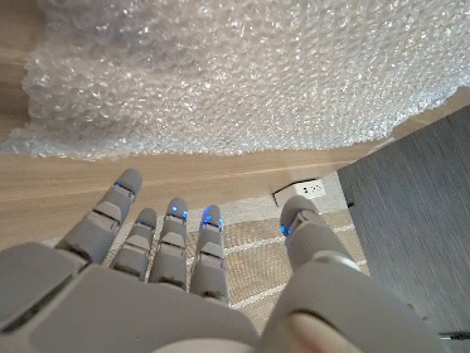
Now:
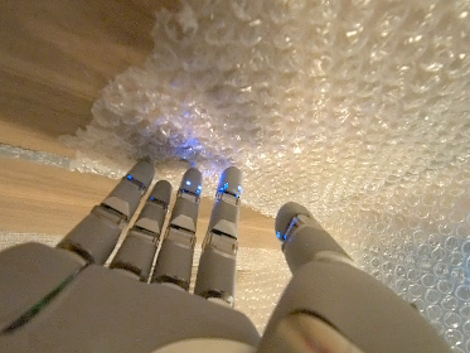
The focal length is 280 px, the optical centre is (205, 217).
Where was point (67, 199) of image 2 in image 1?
[8, 194]
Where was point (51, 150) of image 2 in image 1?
out of view
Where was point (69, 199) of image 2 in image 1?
[11, 194]
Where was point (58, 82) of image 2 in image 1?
out of view
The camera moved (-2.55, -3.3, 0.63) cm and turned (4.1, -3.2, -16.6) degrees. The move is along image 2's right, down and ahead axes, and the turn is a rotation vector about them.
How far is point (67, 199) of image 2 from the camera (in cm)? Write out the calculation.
Same point in image 1: (8, 194)
Lens distortion: small
With the camera's turn undone = (8, 194) rotated by (-4.1, 3.2, 16.6) degrees = (43, 164)
Disparity in y = 164 - 199 = -35 px
Pixels from centre = 164 - 217 = -53 px
Depth = (focal length * move down - pixels from centre * move ahead) / disparity = (280 * (-3.3) - (-53) * 0.63) / (-35) = (-924 - (-33.39)) / (-35) = -890.61 / (-35) = 25.4 cm
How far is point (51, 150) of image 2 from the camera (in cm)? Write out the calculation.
Same point in image 1: out of view, so can't triangulate
Estimated depth ≈ 16.5 cm
